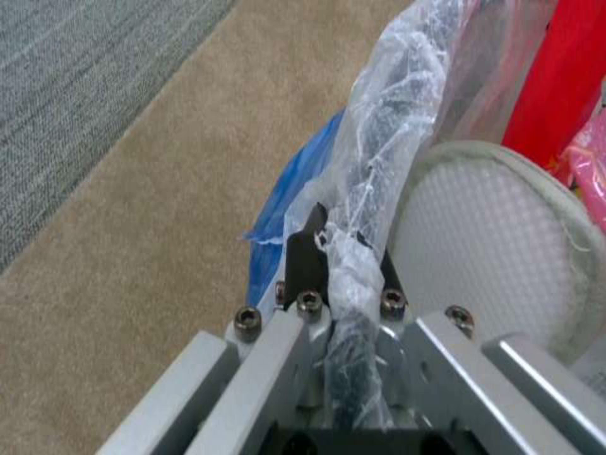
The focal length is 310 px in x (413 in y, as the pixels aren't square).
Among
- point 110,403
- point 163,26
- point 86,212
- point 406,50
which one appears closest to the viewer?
point 406,50

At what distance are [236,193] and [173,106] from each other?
150 millimetres

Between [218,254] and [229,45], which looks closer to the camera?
[218,254]

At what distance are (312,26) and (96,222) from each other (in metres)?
0.516

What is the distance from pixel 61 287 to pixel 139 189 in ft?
0.412

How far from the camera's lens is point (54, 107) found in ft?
1.390

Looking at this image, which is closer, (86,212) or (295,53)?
(86,212)

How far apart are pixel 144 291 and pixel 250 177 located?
191mm

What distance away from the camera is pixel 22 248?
347 millimetres

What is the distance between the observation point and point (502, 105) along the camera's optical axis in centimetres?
12.5

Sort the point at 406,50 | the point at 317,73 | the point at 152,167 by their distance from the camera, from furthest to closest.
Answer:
the point at 317,73
the point at 152,167
the point at 406,50

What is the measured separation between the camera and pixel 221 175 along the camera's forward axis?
46.2 centimetres

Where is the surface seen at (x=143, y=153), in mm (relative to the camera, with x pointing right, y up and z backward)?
(-227, 81, -436)

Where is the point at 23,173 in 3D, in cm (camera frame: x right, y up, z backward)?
(-34.8, 5.2, -37.8)

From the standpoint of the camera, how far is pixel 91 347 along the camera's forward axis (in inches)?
13.05

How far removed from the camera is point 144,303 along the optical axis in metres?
0.364

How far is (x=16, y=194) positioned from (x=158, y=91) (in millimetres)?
213

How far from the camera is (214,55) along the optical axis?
1.799 ft

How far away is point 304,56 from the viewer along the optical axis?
2.046 feet

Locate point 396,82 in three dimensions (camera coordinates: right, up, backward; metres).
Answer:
(0.031, 0.036, -0.102)

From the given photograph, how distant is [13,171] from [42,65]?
0.470ft

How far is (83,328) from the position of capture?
33.6cm
